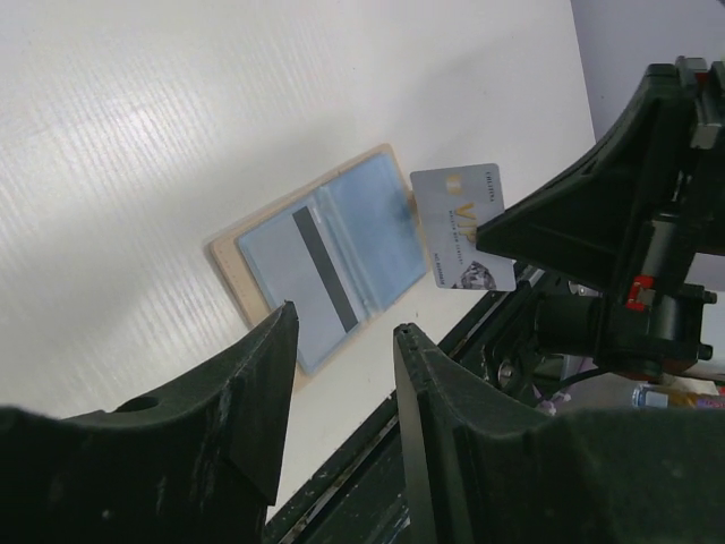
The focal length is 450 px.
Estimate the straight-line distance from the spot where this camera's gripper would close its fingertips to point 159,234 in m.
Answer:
0.121

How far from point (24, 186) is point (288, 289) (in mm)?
130

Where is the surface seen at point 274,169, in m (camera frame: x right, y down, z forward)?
(-0.053, -0.063, 0.258)

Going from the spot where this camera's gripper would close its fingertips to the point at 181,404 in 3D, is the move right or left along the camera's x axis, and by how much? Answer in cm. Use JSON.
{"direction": "left", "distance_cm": 2.7}

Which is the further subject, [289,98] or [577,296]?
[577,296]

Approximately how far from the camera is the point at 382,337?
322 mm

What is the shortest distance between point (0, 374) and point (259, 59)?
0.652ft

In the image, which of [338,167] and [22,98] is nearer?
[22,98]

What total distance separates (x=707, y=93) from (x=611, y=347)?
0.266 metres

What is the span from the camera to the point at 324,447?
28.7cm

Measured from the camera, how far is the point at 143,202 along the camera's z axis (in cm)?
20.9

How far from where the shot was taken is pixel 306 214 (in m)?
0.266

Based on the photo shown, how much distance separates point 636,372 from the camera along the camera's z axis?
0.376 metres

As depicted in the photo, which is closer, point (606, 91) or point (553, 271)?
point (553, 271)

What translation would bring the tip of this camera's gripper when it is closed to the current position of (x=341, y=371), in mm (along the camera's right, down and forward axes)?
(-10, 44, 147)

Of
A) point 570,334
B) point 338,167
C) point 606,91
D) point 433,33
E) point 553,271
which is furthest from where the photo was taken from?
point 606,91

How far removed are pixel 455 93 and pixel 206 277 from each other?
26.9cm

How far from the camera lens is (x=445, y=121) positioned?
37.0cm

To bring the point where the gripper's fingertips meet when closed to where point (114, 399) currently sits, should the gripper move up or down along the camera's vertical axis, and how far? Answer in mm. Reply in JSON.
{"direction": "down", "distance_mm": 37}

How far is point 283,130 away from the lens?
262 mm

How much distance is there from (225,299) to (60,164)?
0.316ft

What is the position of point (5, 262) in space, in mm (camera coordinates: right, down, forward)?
(-144, -6, 175)

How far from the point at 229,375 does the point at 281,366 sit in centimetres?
2.2

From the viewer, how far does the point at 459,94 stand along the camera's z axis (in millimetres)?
382

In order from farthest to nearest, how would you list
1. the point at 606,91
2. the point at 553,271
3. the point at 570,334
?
the point at 606,91 → the point at 570,334 → the point at 553,271

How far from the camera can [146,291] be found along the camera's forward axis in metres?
0.211

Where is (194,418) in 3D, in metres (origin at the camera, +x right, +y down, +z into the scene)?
(-0.028, 0.023, 0.072)
